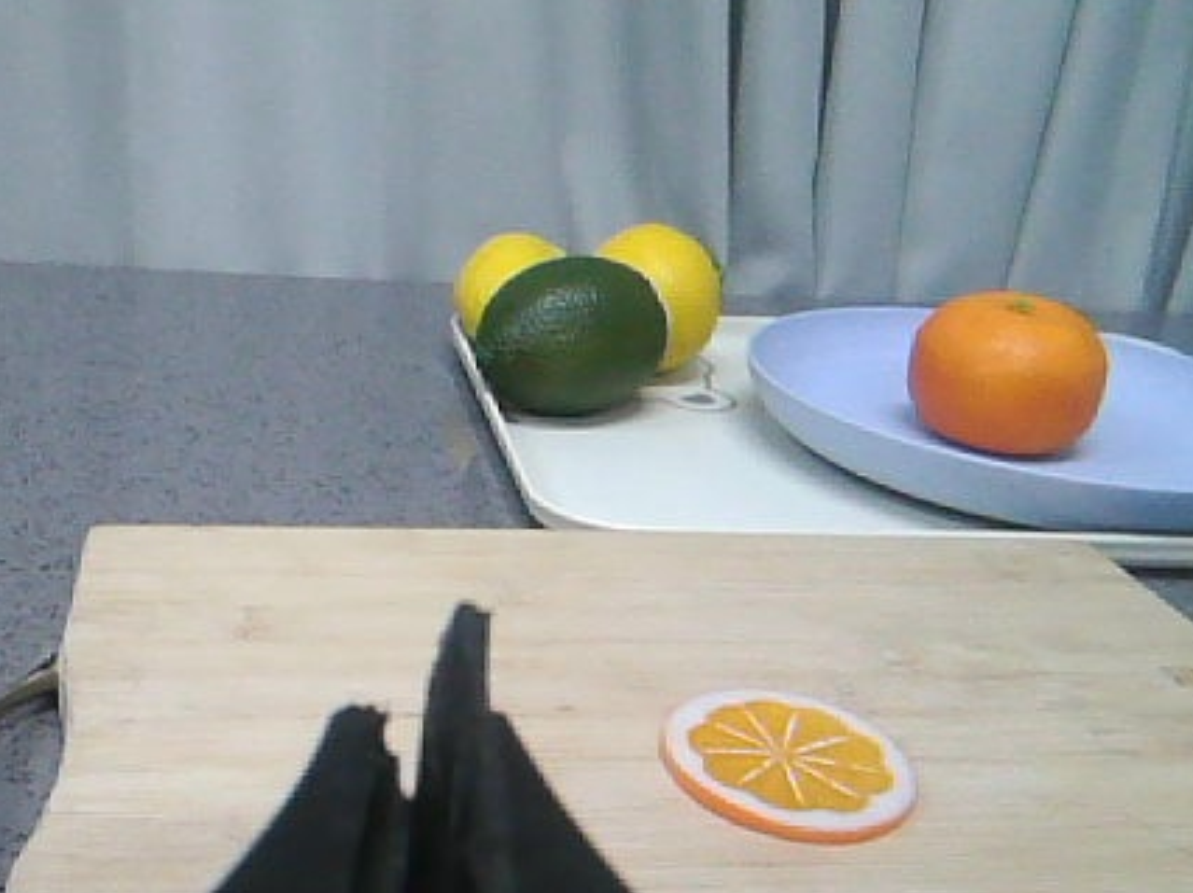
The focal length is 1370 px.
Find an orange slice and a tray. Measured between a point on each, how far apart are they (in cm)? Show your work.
Orange slice: pixel (796, 768), depth ≈ 31.7 cm
Tray: pixel (620, 471), depth ≈ 52.7 cm
Gap across the image ≈ 7.3 cm
Depth gap = 52.7 - 31.7 = 21.0 cm
Total distance = √(gap across the image² + depth gap²) = √(7.3² + 21.0²) = 22.2 cm
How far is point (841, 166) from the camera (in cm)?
79.1
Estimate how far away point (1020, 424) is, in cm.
53.8
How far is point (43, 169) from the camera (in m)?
0.72
